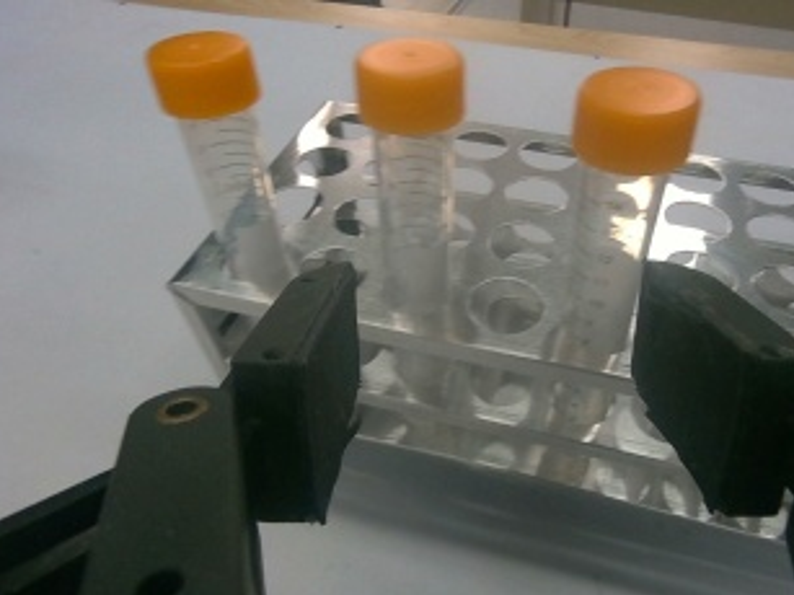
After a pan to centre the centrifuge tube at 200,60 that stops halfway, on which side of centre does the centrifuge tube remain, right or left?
Left.

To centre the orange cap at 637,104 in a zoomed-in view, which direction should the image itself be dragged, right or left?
Left.

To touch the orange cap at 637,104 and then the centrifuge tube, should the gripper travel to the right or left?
Left.

